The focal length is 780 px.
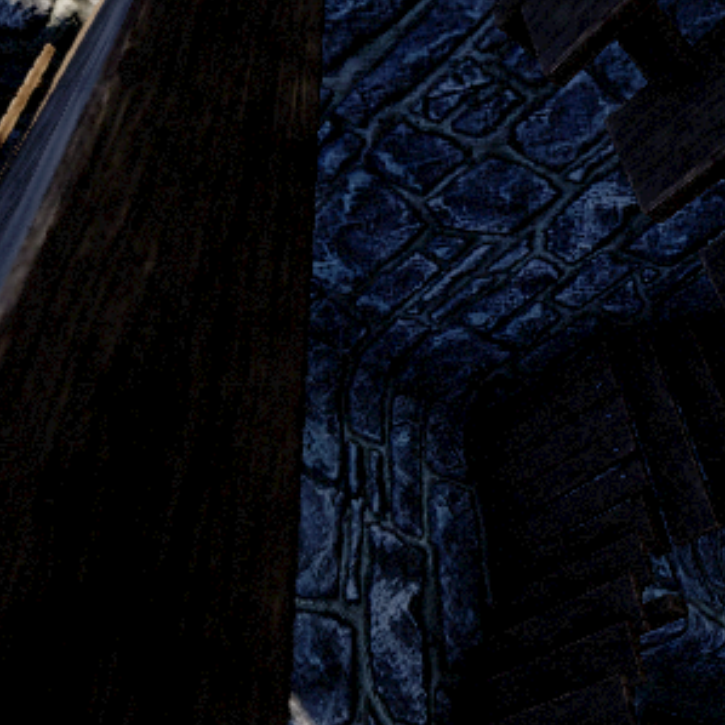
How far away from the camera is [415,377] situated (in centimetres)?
729

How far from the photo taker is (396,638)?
5938mm

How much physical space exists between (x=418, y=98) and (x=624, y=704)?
3.81m

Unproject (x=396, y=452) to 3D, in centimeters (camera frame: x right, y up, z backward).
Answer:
(32, -71, -692)

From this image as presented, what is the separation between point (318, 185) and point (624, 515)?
334 cm

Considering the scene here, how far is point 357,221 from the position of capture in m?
5.87

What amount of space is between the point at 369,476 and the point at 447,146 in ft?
9.11

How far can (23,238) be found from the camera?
22.7 inches

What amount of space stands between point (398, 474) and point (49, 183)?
6305 millimetres

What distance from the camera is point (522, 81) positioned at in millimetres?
4897

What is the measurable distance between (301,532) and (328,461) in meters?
0.68

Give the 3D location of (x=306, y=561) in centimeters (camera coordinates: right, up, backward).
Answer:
(-37, -132, -576)

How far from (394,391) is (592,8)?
5.70m

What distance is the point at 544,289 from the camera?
6.50 meters

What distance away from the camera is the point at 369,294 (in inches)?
257

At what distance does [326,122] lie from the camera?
5146 millimetres

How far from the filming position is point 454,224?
19.4 feet

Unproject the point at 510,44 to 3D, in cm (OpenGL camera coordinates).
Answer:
(96, 205, -468)
